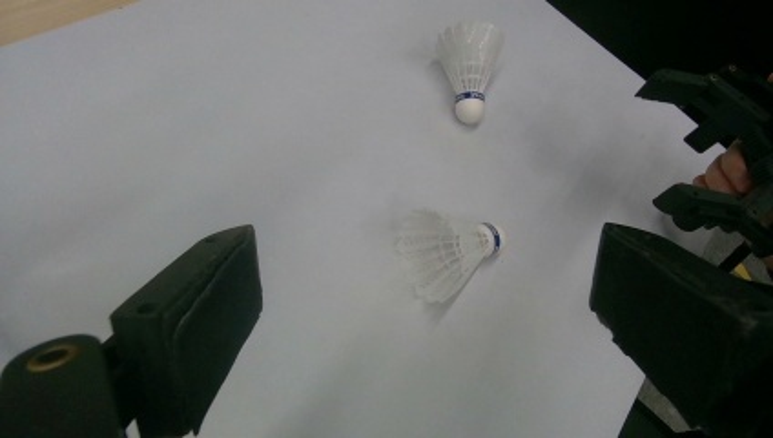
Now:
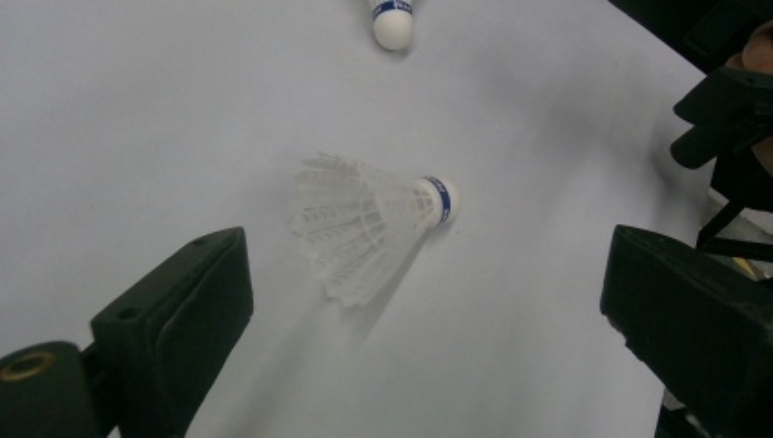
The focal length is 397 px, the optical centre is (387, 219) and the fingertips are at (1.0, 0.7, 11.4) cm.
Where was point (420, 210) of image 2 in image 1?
[479, 246]
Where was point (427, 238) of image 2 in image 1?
[482, 263]
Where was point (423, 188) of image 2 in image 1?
[483, 231]
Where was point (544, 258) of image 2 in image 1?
[563, 284]
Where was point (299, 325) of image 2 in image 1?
[395, 311]
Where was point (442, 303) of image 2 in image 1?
[488, 308]
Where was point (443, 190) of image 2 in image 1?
[496, 234]
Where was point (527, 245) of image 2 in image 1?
[552, 275]
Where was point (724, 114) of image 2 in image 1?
[682, 210]
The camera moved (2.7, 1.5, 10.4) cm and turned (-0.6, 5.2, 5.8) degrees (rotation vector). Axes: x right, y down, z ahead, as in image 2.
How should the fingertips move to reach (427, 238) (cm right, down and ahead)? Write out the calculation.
Match in image 1: (482, 263)
Lens distortion: small
Corrected for the turn = (482, 263) rotated by (0.6, -5.2, -5.8) degrees = (448, 250)
Disparity in x = 448 - 427 = 21 px
Pixels from centre = 448 - 387 = 61 px
Depth = (focal length · move right - pixels from centre · move ahead) / disparity = (397 · 2.7 - 61 · 10.4) / 21 = (1071.9 - 634.4) / 21 = 437.5 / 21 = 20.8 cm
Right of the camera = (x - centre x) · depth / focal length = (427 - 387) · 20.8 / 397 = 2.1 cm
Down from the camera = (y - centre y) · depth / focal length = (238 - 219) · 20.8 / 397 = 1.0 cm
Offset = (right, down, depth) - fingertips = (2.1, 1.0, 20.8) - (1.0, 0.7, 11.4) = (1.1, 0.3, 9.4) cm
Between the fingers? no
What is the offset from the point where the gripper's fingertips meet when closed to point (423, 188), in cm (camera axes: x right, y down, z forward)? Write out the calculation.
Match in image 1: (483, 231)
Lens distortion: small
Corrected for the turn = (483, 231) rotated by (0.6, -5.2, -5.8) degrees = (446, 219)
Disparity in y = 219 - 188 = 31 px
Pixels from centre = 219 - 219 = 0 px
Depth = (focal length · move down - pixels from centre · move ahead) / disparity = (397 · 1.5 - 0 · 10.4) / 31 = (595.5 - 0) / 31 = 595.5 / 31 = 19.2 cm
Right of the camera = (x - centre x) · depth / focal length = (423 - 387) · 19.2 / 397 = 1.7 cm
Down from the camera = (y - centre y) · depth / focal length = (188 - 219) · 19.2 / 397 = -1.5 cm
Offset = (right, down, depth) - fingertips = (1.7, -1.5, 19.2) - (1.0, 0.7, 11.4) = (0.7, -2.2, 7.8) cm
Between the fingers? no
